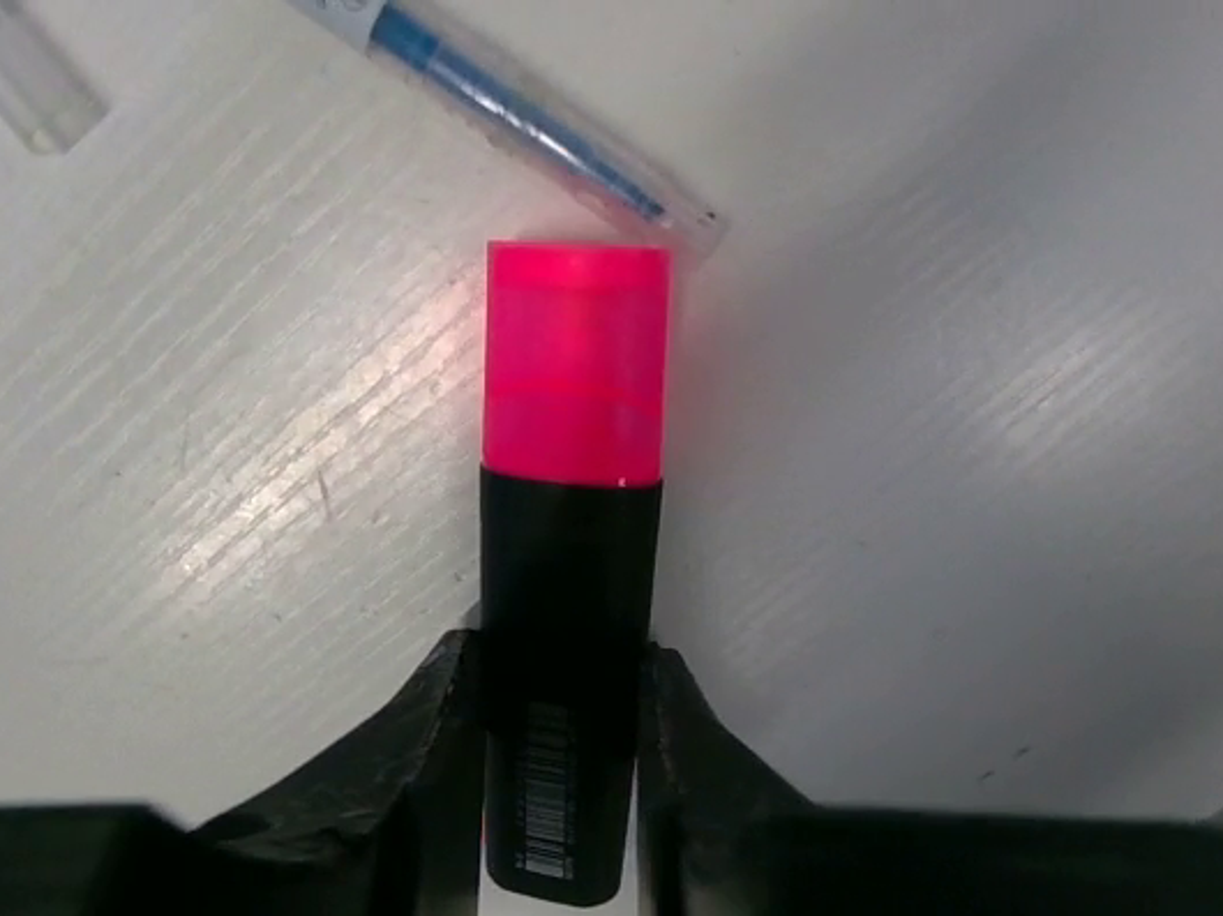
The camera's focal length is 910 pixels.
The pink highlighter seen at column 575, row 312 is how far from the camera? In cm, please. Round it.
12 centimeters.

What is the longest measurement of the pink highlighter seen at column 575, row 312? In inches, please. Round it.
4 inches.

